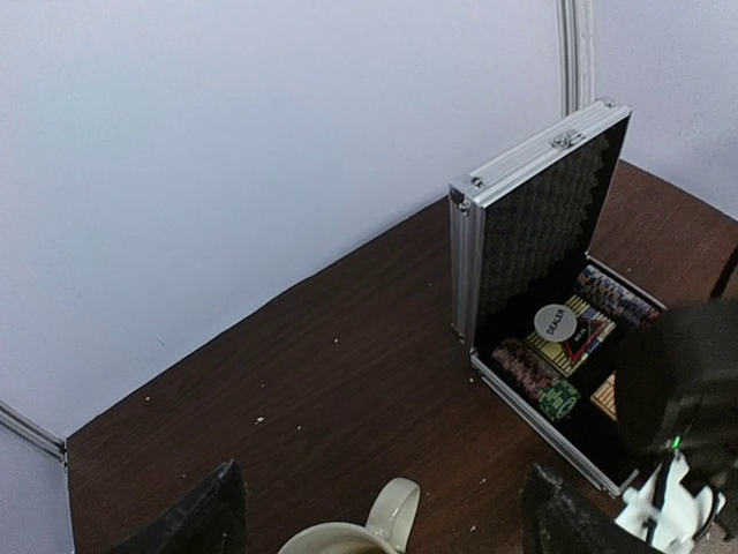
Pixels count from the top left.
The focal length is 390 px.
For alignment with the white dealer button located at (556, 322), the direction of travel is right.
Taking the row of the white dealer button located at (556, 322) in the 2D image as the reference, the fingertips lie below it.
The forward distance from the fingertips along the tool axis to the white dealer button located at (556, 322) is 271 millimetres.
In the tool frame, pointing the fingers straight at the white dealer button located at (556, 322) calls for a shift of 183 millimetres to the right and 103 millimetres down.
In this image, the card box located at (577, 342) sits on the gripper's right.
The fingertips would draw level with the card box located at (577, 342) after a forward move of 252 millimetres.
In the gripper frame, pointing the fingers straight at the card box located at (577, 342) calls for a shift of 204 millimetres to the right and 116 millimetres down.
